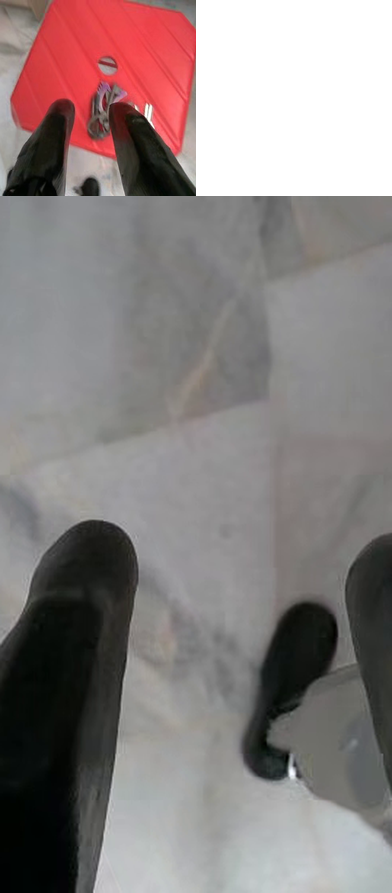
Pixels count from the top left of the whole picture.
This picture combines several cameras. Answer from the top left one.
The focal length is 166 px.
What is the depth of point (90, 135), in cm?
23.0
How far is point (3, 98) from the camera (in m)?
0.72
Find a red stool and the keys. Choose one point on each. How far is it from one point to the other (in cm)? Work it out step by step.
Red stool: pixel (117, 69), depth ~ 25.9 cm
Keys: pixel (102, 108), depth ~ 23.5 cm
Gap across the image ~ 6.5 cm
Depth gap = 25.9 - 23.5 = 2.4 cm
Total distance = sqrt(gap across the image**2 + depth gap**2) = sqrt(6.5**2 + 2.4**2) = 6.9 cm
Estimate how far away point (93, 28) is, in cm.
27.9
